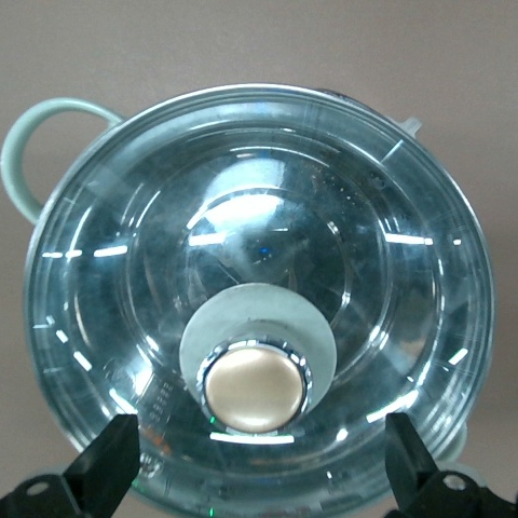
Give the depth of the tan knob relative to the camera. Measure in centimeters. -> 16.4
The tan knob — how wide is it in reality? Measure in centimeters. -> 3.7
